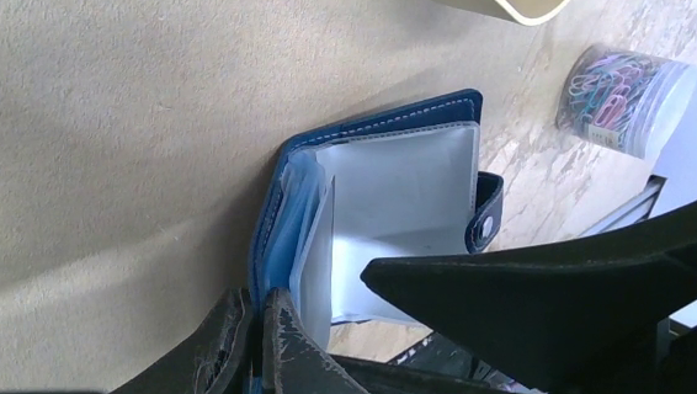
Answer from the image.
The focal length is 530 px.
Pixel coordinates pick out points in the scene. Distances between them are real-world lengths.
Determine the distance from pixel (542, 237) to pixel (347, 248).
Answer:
284 mm
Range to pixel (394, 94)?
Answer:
221 mm
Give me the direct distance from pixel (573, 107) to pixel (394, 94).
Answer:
179 mm
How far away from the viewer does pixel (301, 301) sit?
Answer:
151 mm
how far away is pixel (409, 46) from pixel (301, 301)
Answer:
116 mm
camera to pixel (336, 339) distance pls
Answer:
272 mm
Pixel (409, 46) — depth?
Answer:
215 mm
